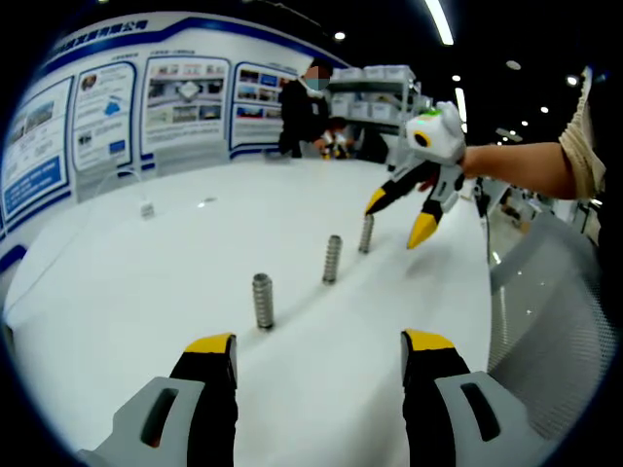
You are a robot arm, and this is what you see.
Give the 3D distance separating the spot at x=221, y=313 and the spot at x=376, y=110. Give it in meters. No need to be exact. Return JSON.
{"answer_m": 2.8}

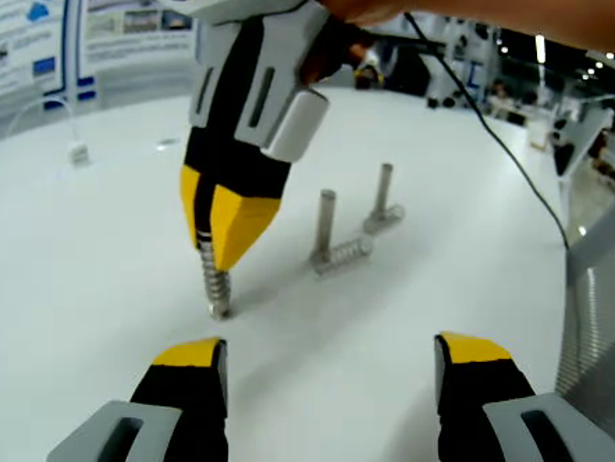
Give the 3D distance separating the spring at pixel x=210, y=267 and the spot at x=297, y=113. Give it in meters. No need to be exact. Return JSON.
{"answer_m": 0.1}

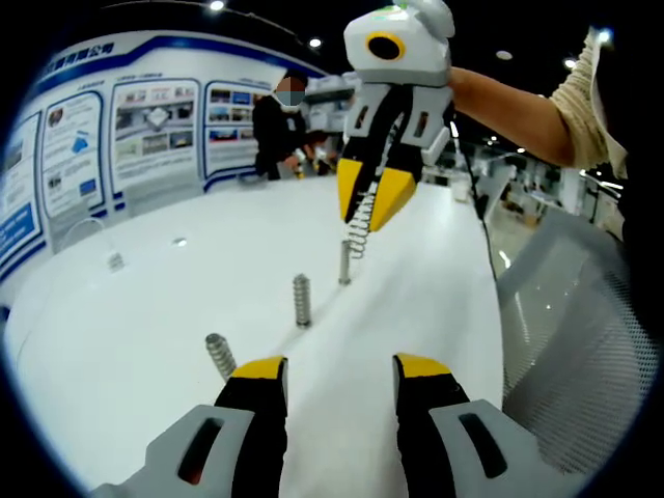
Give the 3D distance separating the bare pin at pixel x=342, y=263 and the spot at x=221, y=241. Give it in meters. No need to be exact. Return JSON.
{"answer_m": 0.3}

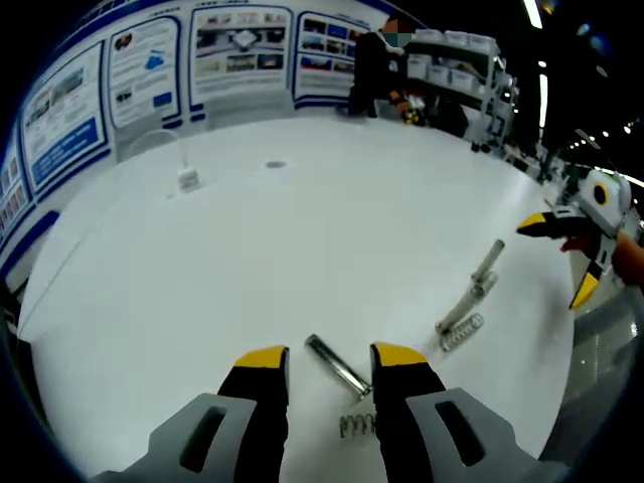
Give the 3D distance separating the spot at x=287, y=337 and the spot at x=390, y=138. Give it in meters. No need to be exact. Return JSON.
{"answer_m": 0.8}

